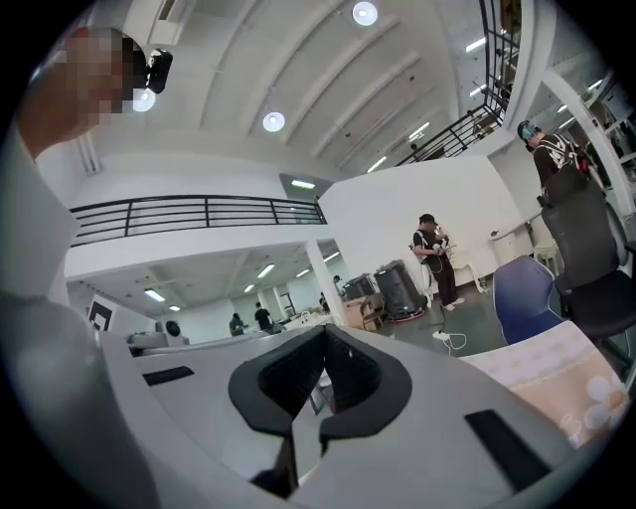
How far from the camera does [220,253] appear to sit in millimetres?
2070

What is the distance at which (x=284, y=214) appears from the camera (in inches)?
133.26

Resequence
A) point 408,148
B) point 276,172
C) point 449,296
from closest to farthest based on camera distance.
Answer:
point 449,296 < point 276,172 < point 408,148

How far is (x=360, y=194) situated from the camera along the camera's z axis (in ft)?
10.626

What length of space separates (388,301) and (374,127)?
19.737 feet

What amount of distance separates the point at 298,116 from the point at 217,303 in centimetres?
650.4

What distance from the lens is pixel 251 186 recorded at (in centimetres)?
306.5

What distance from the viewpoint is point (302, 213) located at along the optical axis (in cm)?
365.9

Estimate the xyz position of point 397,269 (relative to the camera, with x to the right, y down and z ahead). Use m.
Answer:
(1.217, 0.281, 2.307)

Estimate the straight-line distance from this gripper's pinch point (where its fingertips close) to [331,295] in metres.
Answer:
3.124

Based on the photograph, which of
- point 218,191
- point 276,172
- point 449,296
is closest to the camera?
point 449,296

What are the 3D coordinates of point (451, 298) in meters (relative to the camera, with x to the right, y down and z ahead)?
(1.977, 0.705, 1.835)

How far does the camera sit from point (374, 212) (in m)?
3.069

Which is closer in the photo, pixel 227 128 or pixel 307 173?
pixel 227 128

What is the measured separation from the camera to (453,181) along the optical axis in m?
1.979

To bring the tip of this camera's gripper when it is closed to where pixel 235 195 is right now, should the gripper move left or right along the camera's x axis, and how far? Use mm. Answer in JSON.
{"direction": "left", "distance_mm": 1788}

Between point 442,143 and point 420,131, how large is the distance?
8.532 ft

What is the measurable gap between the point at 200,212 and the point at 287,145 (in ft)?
12.629

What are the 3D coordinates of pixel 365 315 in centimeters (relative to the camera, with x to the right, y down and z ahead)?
(73.8, 109.0, 244.4)

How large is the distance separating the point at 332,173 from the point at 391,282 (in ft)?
16.235

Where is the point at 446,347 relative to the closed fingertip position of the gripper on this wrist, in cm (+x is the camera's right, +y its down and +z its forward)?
(127.7, 91.8, 101.7)

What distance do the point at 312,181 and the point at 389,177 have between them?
284.4 centimetres

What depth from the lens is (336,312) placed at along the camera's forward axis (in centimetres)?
304.3

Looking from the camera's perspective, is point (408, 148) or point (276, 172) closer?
point (276, 172)

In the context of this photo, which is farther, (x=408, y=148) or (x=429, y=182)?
(x=408, y=148)

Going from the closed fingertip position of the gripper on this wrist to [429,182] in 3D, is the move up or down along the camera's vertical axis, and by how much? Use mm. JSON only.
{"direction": "up", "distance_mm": 1340}

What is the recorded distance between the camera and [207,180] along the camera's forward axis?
2.405 m
